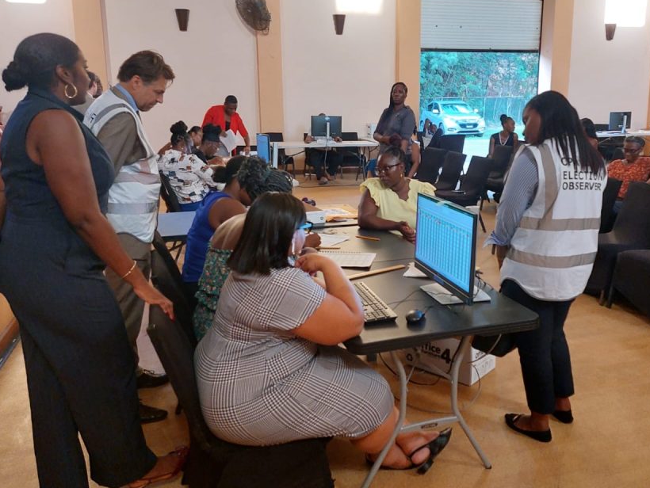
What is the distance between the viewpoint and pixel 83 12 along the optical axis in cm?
823

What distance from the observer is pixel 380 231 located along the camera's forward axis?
10.1 feet

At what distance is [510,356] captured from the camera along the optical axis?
9.99 feet

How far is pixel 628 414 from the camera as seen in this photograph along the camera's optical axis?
2.46 meters

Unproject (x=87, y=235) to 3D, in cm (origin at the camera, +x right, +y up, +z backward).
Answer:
(-66, 2, -164)

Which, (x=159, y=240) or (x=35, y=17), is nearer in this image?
(x=159, y=240)

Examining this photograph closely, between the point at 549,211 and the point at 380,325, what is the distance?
768 mm

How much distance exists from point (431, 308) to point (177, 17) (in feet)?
26.1

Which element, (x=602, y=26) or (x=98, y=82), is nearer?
(x=98, y=82)

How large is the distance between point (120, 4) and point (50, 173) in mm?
7899

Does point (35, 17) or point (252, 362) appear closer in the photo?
point (252, 362)

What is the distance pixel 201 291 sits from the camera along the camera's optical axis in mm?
2213

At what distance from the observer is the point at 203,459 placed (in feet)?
6.22

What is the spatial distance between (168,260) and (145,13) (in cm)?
732

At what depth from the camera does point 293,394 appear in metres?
1.75

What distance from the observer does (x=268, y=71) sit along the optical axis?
9040mm

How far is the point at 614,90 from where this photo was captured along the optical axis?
1039cm

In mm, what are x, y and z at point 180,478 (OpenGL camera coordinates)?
(-536, -875, -2203)

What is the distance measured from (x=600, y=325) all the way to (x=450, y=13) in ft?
25.6

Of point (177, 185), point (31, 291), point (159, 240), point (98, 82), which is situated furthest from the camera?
point (177, 185)

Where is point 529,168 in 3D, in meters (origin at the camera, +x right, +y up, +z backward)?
(0.75, 0.28, -2.05)

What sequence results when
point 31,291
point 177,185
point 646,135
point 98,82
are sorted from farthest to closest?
point 646,135 → point 177,185 → point 98,82 → point 31,291

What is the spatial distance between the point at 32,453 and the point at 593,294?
11.4ft
